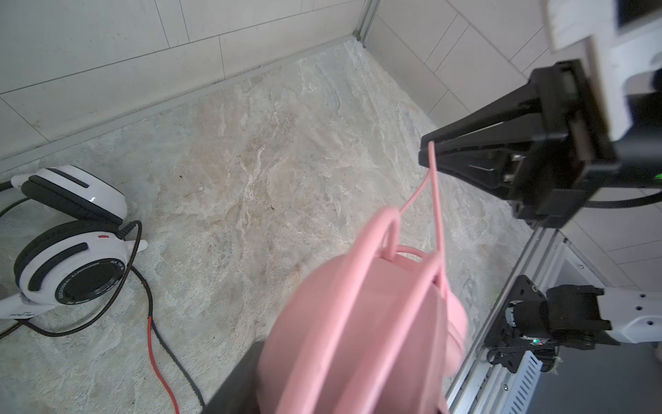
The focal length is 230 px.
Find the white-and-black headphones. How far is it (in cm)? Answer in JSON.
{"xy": [70, 265], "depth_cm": 25.5}
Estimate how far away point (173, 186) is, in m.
0.40
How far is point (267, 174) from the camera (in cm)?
45.8
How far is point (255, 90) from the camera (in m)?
0.52
